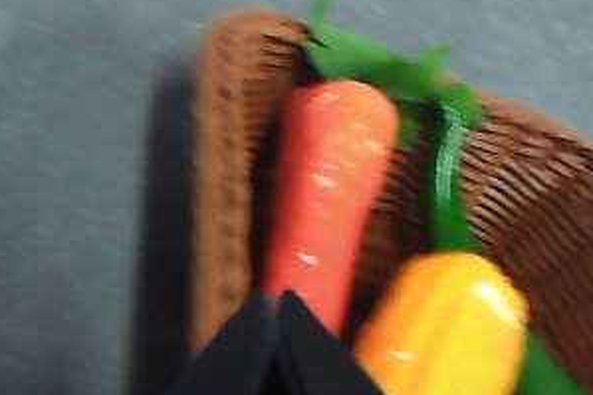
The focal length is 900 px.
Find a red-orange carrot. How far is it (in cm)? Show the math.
Pixel: (342, 126)
Opposite edges: (274, 186), (367, 212)
Size in the image = sqrt((367 - 274)^2 + (212 - 186)^2) = 97 px
Physical size ≈ 3.3 cm
Depth = focal length * physical size / size in the image = 900 * 3.3 / 97 = 30.6 cm
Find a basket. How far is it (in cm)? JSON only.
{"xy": [558, 215], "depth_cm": 38.2}
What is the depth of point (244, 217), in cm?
25.7
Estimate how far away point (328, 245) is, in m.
0.286
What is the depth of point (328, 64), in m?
0.331
